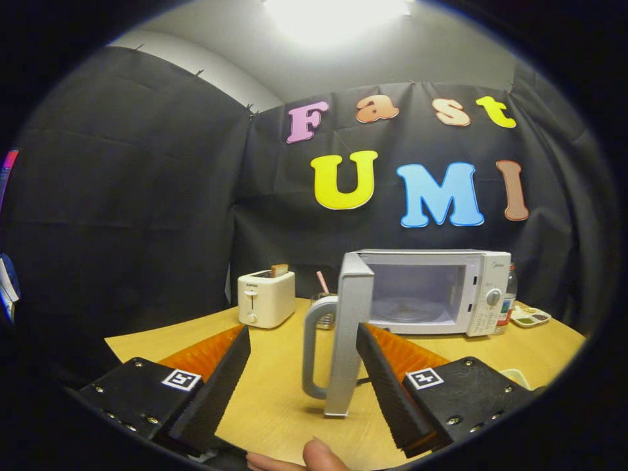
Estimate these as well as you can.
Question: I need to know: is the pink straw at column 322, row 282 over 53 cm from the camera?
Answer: Yes

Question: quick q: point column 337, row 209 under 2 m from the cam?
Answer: Yes

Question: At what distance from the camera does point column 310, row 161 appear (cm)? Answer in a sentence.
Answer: Point column 310, row 161 appears at a camera distance of 99 cm.

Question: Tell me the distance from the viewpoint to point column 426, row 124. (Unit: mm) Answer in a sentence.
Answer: Relative to the camera, point column 426, row 124 sits at a depth of 775 mm.

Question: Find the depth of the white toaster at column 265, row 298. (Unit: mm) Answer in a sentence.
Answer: The white toaster at column 265, row 298 appears at a camera distance of 535 mm.

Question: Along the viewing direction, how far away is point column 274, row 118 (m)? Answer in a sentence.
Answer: Measured from the camera, point column 274, row 118 is 1.14 m away.

